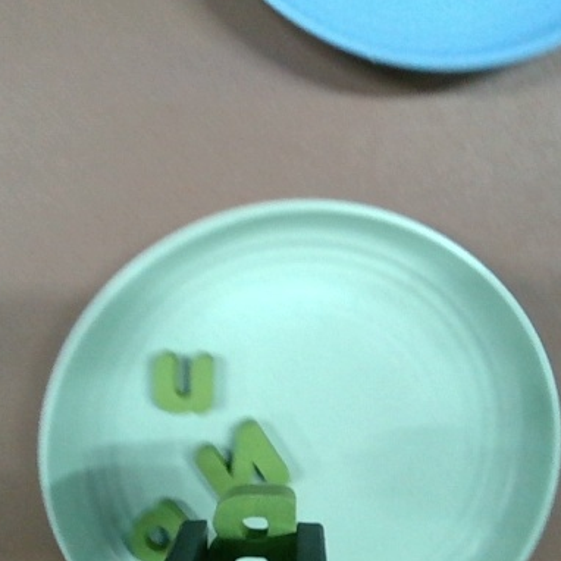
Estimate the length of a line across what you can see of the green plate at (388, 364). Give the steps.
Physical span ≈ 19.1 cm
Edge pixels: (47, 388), (559, 421)
Span in the image = √((559 - 47)² + (421 - 388)²) = 513 px
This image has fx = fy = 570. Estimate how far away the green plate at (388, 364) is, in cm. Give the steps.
Depth = focal length × physical span / span in the image = 570 × 19.1 / 513 = 21.2 cm
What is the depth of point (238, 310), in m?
0.220
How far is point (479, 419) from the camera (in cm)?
23.3
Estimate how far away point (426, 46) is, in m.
0.203
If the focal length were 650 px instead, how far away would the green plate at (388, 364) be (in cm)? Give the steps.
Depth = focal length × physical span / span in the image = 650 × 19.1 / 513 = 24.2 cm
